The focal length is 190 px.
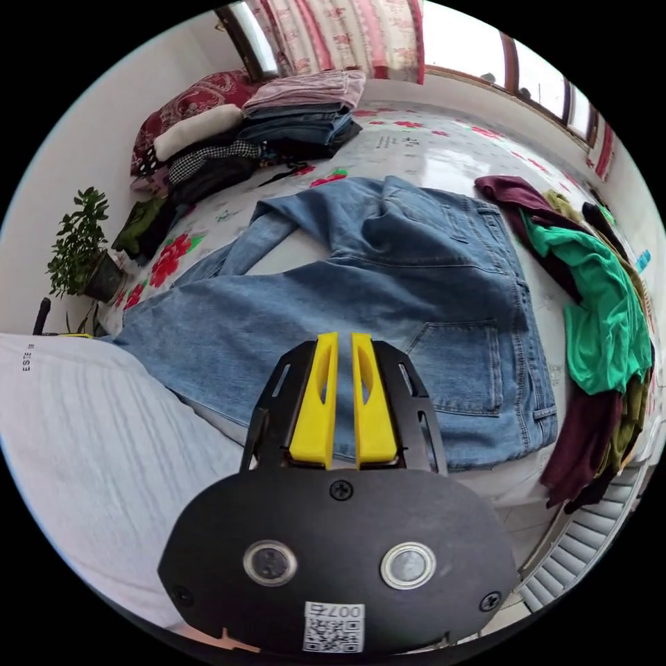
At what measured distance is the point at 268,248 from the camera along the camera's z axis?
478 millimetres

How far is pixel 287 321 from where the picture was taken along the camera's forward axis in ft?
1.27

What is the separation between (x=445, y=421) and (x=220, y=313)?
513mm

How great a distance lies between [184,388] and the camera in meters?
0.39

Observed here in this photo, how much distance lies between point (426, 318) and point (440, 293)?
56 mm

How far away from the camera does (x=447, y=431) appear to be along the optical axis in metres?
0.25

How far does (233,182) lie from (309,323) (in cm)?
92.2

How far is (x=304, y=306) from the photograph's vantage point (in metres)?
0.40

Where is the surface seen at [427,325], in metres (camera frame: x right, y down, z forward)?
(0.171, -0.028, 0.337)

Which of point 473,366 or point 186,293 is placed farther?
point 186,293

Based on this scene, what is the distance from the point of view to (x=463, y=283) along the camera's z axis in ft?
0.98

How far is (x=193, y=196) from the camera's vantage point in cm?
67.6

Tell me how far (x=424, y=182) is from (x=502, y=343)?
578 mm

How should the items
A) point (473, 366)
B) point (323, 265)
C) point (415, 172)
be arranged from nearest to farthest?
point (473, 366)
point (323, 265)
point (415, 172)

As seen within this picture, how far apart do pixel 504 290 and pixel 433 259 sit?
5.82 inches

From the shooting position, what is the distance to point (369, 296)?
363 mm

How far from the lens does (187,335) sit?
1.435 ft

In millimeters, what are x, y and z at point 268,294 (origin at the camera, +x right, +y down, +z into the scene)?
(-151, -105, 422)

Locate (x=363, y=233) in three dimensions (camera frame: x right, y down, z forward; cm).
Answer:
(6.3, -23.4, 38.6)

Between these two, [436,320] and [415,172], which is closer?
[436,320]

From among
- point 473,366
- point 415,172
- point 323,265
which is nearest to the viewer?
point 473,366

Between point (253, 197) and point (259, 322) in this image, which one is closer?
point (259, 322)

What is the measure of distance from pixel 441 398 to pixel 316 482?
1.006 feet
